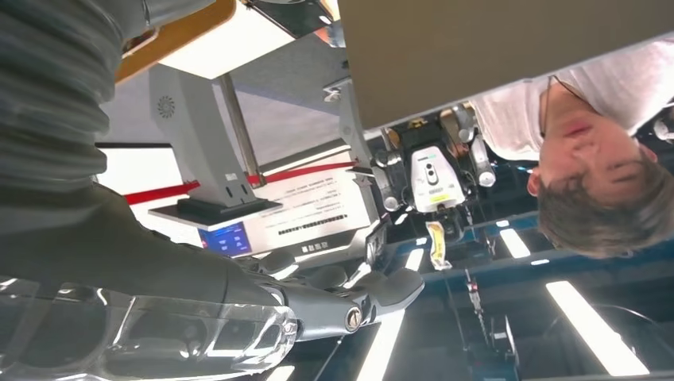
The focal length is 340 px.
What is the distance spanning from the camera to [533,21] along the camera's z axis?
0.23 metres

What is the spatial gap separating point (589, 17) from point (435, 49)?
0.317 feet

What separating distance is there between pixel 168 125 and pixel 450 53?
1252 mm

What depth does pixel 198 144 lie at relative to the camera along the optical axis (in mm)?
1232

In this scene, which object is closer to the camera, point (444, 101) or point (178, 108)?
point (444, 101)

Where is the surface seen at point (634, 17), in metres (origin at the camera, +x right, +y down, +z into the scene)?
(0.185, -0.110, 0.210)

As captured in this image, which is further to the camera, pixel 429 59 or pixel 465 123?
pixel 465 123

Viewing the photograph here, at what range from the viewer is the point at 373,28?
0.29m

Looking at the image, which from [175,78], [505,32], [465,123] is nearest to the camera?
[505,32]

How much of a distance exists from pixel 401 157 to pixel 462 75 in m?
1.84

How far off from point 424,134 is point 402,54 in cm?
177.0

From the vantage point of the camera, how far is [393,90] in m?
0.27

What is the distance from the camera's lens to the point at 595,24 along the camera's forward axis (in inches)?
8.59

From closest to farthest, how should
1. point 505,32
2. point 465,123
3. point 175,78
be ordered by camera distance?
point 505,32, point 175,78, point 465,123

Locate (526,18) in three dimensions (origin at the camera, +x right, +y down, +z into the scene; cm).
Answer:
(13.2, -12.2, 23.5)

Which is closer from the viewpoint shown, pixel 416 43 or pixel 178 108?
pixel 416 43

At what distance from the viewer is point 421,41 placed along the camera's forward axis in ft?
0.87

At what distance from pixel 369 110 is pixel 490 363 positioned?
221.3 centimetres

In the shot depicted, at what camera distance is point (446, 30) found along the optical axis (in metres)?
0.26

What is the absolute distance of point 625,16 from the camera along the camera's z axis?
0.21 m

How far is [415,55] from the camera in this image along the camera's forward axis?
26.5 centimetres

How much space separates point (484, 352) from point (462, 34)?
7.279ft

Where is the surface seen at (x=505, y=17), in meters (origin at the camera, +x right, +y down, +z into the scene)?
(0.120, -0.125, 0.240)
